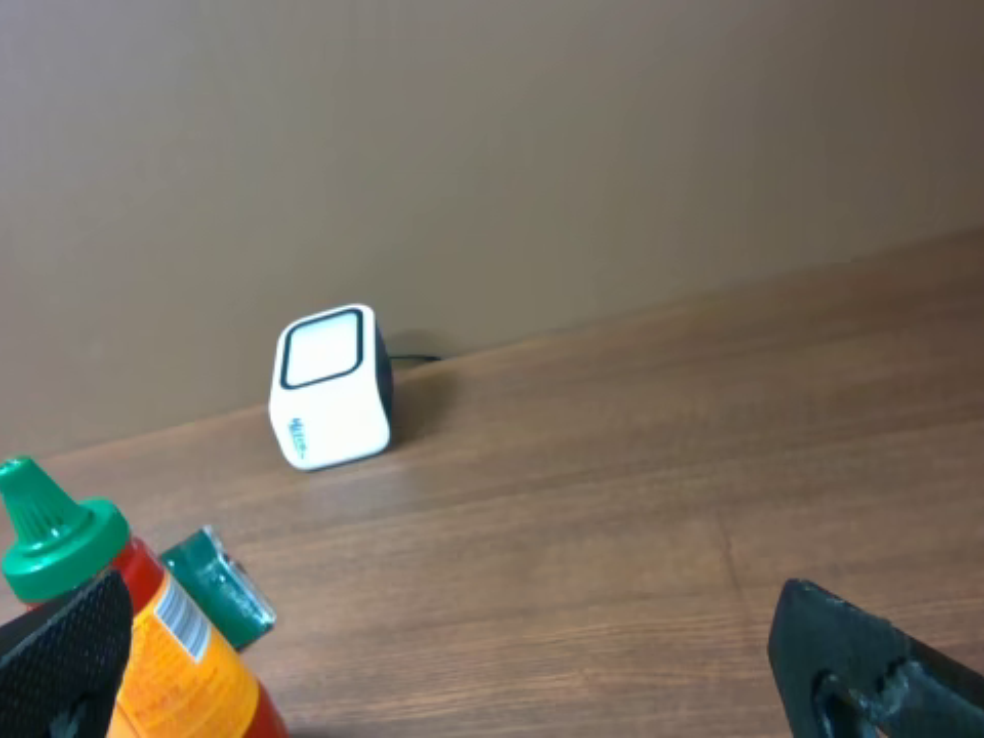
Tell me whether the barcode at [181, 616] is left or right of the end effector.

Left!

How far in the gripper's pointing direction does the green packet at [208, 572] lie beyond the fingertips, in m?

Around 0.267 metres to go.

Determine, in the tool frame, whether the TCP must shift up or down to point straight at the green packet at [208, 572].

Go down.

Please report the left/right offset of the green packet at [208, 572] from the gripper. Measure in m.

0.161 metres to the left, roughly.

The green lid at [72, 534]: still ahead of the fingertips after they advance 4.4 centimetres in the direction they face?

yes

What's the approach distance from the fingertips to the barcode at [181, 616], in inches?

Estimated 4.6 inches.

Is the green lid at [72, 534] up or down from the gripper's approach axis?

Go down.

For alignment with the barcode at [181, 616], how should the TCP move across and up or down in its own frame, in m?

Go 0.103 metres to the left and 0.119 metres down.

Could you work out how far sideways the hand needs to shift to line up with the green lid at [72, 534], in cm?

12.6 centimetres to the left.

